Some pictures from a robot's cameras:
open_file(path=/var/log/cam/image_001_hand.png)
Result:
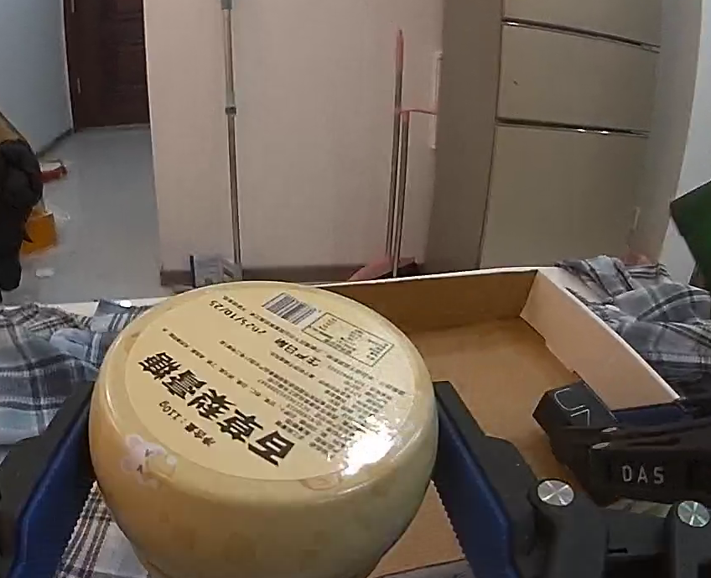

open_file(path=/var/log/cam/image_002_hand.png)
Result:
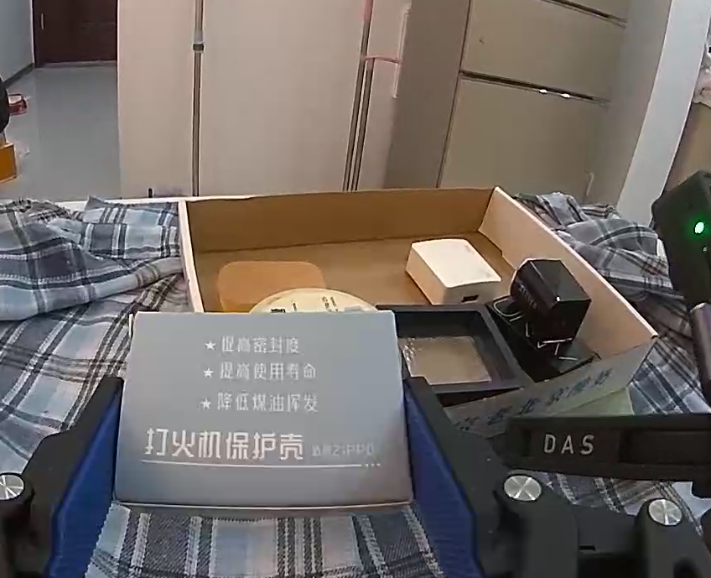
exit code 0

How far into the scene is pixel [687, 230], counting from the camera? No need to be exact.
about 15 cm
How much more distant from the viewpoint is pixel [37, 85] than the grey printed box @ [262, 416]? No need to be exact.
about 287 cm
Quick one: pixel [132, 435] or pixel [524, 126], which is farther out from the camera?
pixel [524, 126]
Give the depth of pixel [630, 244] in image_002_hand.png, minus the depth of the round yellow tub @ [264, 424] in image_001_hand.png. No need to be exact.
32 cm
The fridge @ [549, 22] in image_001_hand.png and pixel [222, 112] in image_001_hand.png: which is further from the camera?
pixel [222, 112] in image_001_hand.png
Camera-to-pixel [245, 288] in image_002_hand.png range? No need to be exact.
about 28 cm
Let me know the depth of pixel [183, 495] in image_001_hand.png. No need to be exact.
about 7 cm
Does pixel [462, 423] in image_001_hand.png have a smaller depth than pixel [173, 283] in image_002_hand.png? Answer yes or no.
yes
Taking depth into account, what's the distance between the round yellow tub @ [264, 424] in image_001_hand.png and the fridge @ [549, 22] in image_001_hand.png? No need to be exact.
about 131 cm
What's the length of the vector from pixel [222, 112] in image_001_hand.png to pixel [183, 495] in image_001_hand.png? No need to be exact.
about 161 cm
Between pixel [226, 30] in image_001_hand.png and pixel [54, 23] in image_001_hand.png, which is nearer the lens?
pixel [226, 30] in image_001_hand.png
